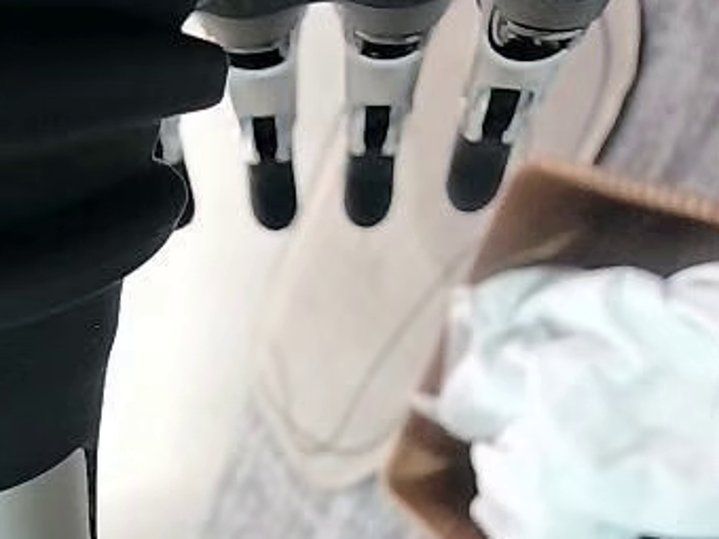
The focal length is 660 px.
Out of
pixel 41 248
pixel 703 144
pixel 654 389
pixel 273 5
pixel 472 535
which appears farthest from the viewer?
pixel 703 144

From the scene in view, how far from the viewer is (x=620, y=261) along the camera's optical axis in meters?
0.525

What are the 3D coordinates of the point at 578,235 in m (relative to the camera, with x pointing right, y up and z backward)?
(0.160, 0.022, -0.525)

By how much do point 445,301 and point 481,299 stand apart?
33.0 cm

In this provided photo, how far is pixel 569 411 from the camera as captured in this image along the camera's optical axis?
37.9cm

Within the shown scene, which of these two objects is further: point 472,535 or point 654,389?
point 472,535

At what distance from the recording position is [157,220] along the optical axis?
0.067 metres

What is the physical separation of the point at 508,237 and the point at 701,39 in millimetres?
303

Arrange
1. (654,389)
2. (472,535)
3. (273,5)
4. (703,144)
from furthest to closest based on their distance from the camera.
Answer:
(703,144)
(472,535)
(654,389)
(273,5)

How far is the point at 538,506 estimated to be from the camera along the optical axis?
0.367 m

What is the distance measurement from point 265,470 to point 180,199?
1013 millimetres

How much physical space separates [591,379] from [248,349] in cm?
80.5

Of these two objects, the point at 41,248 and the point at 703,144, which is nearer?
the point at 41,248

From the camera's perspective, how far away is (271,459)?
1.012 metres

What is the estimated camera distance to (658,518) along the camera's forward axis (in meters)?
0.324

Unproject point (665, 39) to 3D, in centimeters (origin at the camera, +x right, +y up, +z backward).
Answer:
(27.4, 20.3, -68.8)

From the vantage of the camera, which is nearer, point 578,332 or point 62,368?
point 62,368

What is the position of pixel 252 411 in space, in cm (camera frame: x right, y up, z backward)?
(-17.6, -23.7, -108.3)

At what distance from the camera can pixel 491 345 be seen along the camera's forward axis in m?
0.461

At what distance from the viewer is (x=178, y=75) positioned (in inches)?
2.54

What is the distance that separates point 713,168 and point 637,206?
0.523 ft

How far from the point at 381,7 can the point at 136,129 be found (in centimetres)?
6.3

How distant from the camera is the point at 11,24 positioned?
0.166 feet
